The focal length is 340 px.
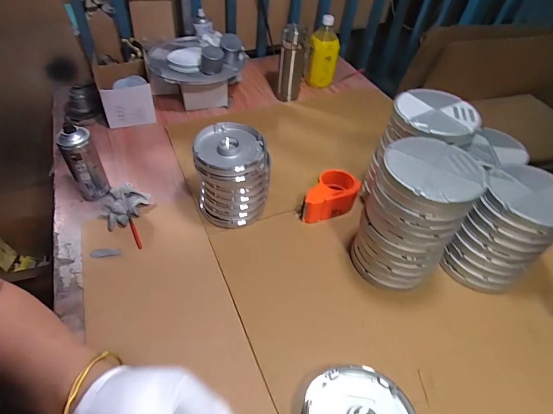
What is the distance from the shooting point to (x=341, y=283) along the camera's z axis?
64.4 cm

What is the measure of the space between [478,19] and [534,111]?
1.506ft

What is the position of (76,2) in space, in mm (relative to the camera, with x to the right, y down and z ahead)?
(-528, -539, 855)

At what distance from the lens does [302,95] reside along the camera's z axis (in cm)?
109.3

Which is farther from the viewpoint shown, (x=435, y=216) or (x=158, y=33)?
(x=158, y=33)

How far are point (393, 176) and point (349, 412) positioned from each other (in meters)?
0.320

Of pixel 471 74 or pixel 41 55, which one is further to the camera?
pixel 471 74

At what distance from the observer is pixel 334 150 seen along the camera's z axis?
88.9 centimetres

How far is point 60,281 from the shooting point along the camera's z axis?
0.584 metres

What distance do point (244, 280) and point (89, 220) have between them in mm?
340

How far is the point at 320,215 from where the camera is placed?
70.8 centimetres

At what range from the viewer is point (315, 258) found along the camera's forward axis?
0.674 metres

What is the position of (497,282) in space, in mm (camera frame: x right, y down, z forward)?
(371, 129, 622)

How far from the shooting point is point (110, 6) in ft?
3.736

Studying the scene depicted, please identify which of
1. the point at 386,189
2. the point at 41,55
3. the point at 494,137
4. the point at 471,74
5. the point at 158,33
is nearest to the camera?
the point at 386,189

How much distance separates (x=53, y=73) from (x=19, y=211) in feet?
1.615

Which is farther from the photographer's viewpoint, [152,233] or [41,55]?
[41,55]

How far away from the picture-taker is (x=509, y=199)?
56.6 centimetres

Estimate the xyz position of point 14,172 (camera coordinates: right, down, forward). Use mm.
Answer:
(-932, -124, 1132)

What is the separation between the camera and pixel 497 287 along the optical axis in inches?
24.63

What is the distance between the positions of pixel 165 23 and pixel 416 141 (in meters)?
0.859

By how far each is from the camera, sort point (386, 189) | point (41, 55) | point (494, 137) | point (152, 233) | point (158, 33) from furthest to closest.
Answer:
point (158, 33), point (41, 55), point (494, 137), point (152, 233), point (386, 189)

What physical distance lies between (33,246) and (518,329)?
130.8 cm
